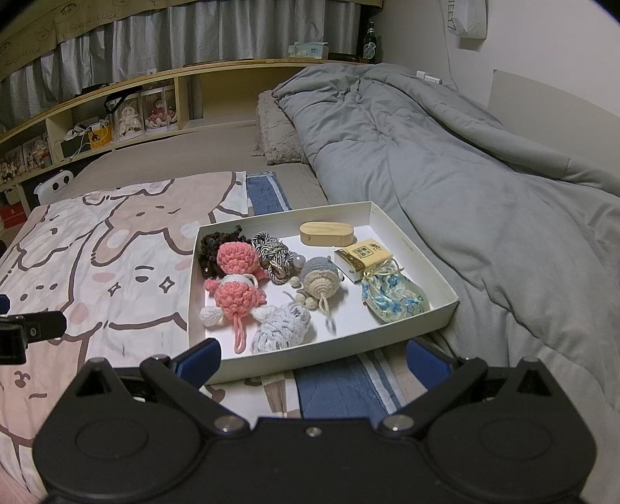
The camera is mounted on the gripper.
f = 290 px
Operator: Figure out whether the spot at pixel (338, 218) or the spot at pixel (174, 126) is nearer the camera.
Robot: The spot at pixel (338, 218)
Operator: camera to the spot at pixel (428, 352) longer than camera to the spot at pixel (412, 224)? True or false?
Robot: False
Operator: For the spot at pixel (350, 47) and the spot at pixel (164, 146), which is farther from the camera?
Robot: The spot at pixel (350, 47)
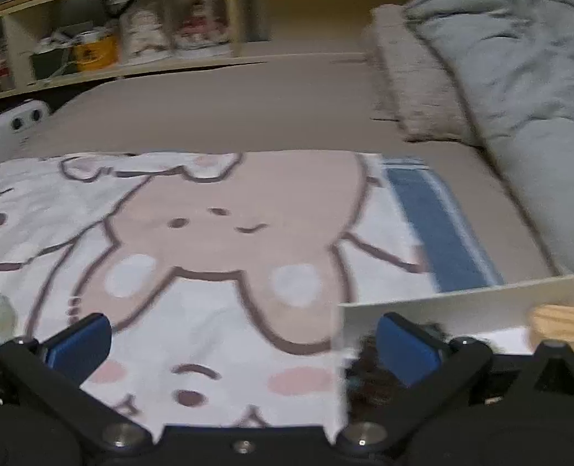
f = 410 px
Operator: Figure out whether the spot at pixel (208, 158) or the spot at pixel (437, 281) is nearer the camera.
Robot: The spot at pixel (437, 281)
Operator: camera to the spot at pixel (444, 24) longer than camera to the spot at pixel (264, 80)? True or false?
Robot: False
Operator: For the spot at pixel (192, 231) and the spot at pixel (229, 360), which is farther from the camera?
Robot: The spot at pixel (192, 231)
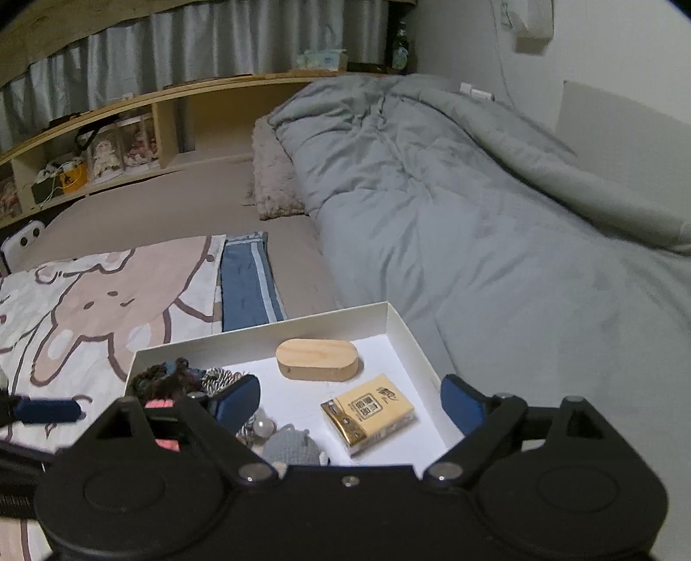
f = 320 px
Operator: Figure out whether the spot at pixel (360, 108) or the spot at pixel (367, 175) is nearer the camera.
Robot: The spot at pixel (367, 175)
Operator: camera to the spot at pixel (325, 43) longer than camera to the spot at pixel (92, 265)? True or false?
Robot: True
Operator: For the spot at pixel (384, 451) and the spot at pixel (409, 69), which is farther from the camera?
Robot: The spot at pixel (409, 69)
